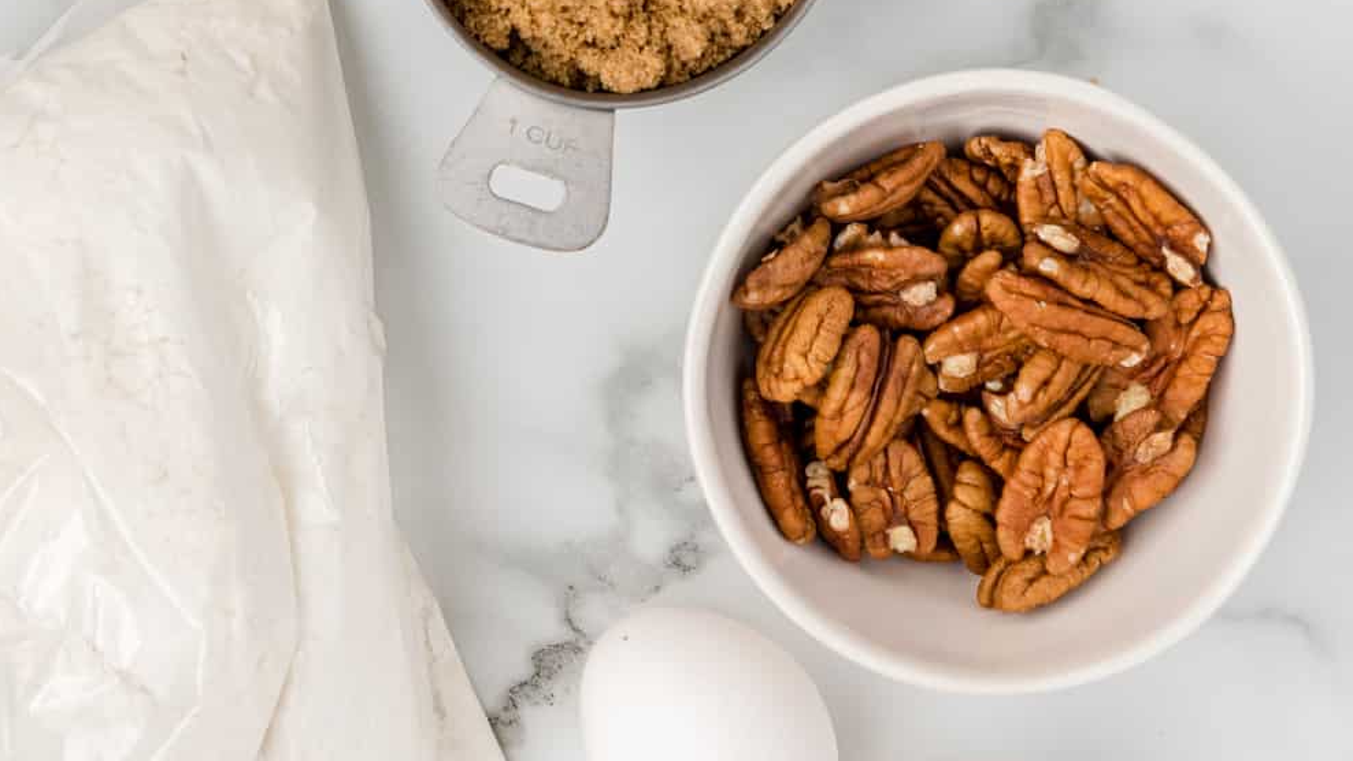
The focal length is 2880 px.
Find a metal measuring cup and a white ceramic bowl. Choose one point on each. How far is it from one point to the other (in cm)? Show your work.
Metal measuring cup: at (548, 108), depth ≈ 53.5 cm
White ceramic bowl: at (1155, 544), depth ≈ 53.0 cm
Gap in the image plane ≈ 13.7 cm
Depth gap = 53.5 - 53.0 = 0.5 cm
Total distance = sqrt(gap in the image plane^2 + depth gap^2) = sqrt(13.7^2 + 0.5^2) = 13.7 cm
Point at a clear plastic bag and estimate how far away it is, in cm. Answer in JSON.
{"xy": [126, 504], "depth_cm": 53.9}
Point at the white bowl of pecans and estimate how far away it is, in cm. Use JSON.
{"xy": [997, 381], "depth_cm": 53.7}
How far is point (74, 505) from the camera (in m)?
0.54
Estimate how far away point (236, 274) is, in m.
0.55
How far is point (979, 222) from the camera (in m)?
0.53
